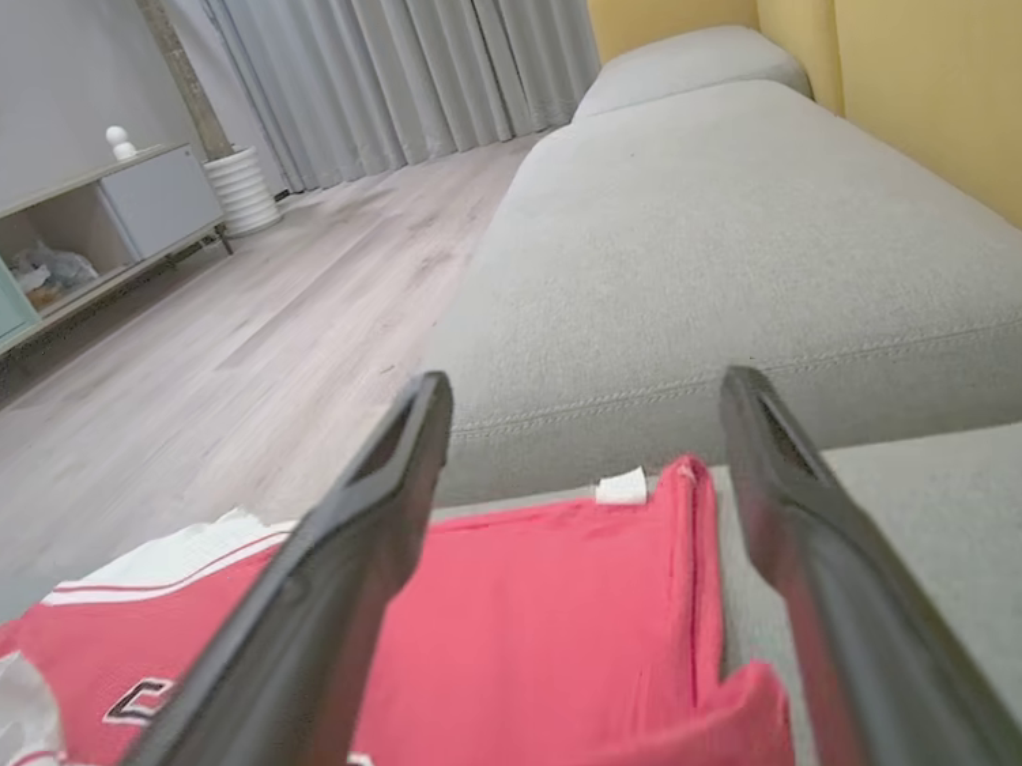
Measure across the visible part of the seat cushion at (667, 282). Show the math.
Actual size ~ 50.2 cm
Endpoints: (444, 316), (1017, 231)
Size in the image = sqrt((1017 - 444)**2 + (316 - 231)**2) = 579 px
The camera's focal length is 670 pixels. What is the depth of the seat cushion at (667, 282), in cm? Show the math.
Distance = focal length * actual size / size in the image = 670 * 50.2 / 579 = 58.1 cm
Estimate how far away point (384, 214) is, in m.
2.803
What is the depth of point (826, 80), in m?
1.417
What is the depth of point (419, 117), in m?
3.610
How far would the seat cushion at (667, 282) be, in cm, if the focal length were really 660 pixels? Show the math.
Distance = focal length * actual size / size in the image = 660 * 50.2 / 579 = 57.2 cm
